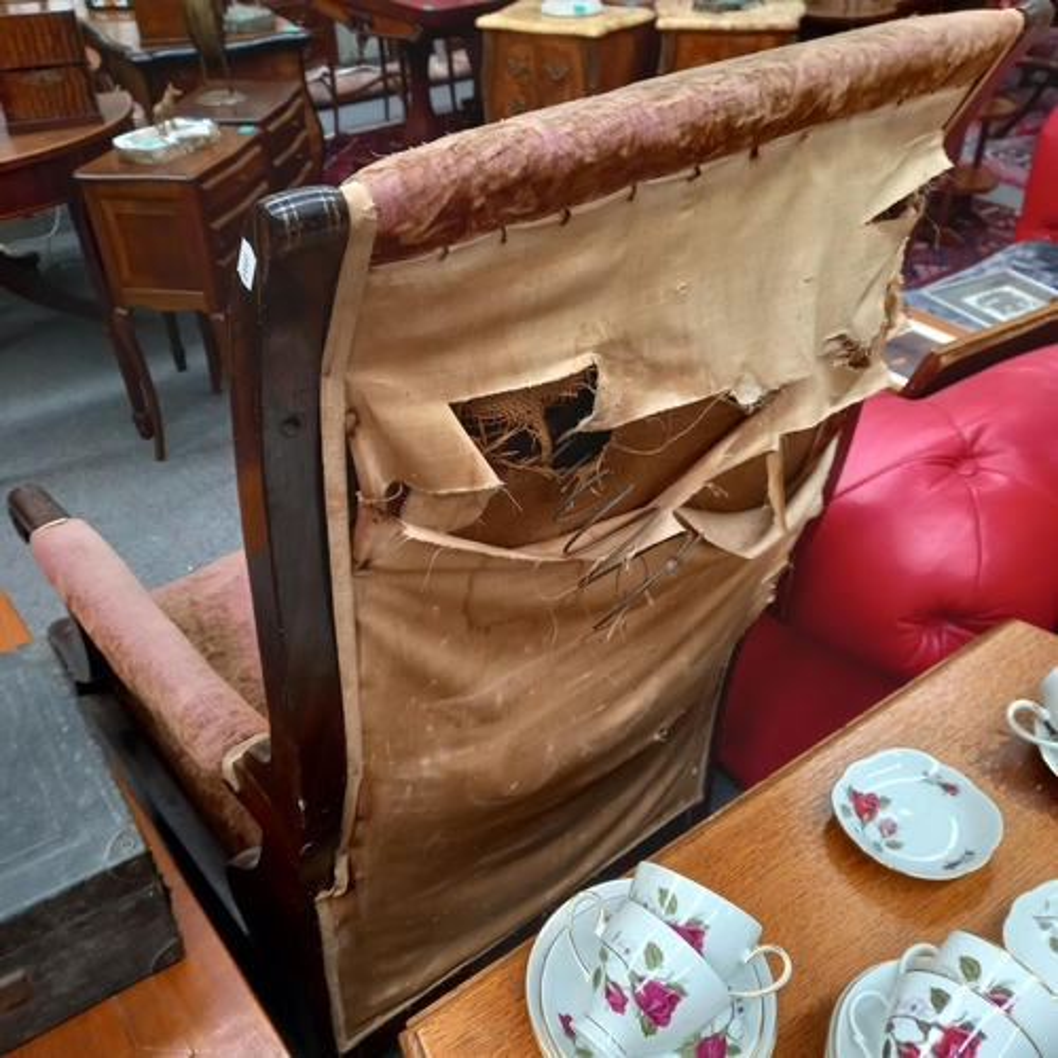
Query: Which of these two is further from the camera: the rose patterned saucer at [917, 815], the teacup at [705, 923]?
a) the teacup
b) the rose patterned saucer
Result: b)
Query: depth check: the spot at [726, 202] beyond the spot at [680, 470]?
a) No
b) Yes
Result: a)
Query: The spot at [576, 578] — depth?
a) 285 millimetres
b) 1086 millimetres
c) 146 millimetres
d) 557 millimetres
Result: b)
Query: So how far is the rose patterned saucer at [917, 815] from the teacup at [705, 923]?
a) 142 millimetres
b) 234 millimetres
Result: b)
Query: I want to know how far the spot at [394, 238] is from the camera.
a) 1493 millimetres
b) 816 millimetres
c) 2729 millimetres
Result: b)
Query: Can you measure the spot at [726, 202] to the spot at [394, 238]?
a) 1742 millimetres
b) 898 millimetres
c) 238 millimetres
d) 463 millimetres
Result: c)
